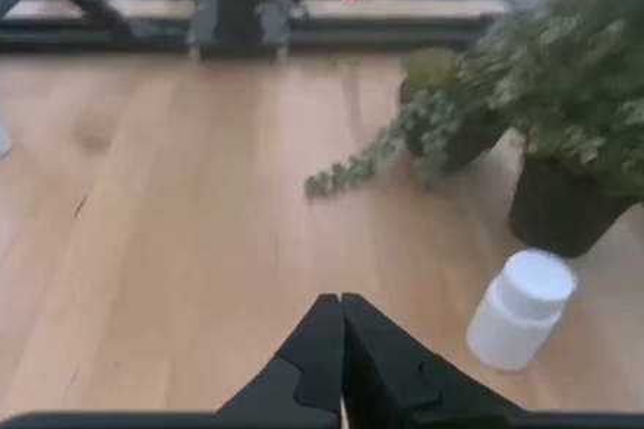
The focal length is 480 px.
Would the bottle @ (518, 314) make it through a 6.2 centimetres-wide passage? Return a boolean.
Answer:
True
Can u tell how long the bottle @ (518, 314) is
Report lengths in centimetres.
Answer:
Approximately 7.8 centimetres
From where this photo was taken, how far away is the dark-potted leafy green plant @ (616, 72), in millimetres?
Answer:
Approximately 230 millimetres
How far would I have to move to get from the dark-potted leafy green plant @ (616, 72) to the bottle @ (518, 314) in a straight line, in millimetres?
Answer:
Approximately 130 millimetres
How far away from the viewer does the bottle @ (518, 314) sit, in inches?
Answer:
Approximately 10.2 inches
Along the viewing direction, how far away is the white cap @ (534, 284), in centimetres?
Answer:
Approximately 25.1 centimetres
